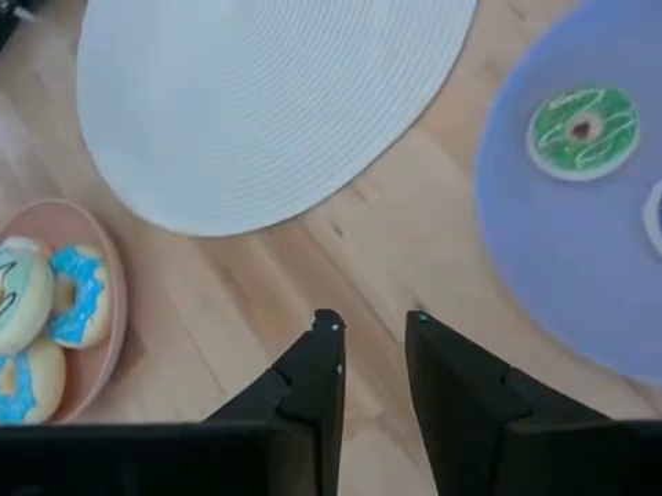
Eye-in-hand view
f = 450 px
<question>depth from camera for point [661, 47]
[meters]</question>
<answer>0.221 m</answer>
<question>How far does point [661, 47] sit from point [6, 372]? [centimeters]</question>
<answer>48.6 cm</answer>
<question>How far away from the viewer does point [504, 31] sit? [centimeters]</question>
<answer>26.3 cm</answer>
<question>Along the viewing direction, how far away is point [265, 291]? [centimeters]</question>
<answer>31.2 cm</answer>
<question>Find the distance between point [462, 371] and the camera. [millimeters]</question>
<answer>73 mm</answer>
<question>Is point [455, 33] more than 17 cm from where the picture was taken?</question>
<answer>yes</answer>
